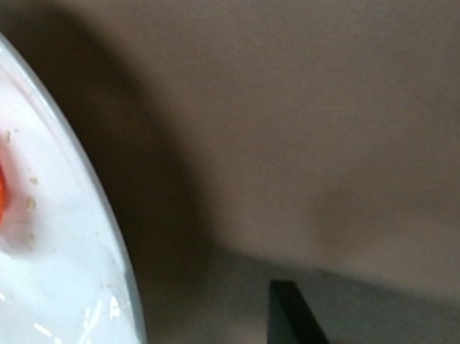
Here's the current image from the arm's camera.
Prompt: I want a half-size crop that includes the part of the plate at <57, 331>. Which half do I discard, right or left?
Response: Right

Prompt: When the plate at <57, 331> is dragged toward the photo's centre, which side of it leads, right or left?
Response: Right

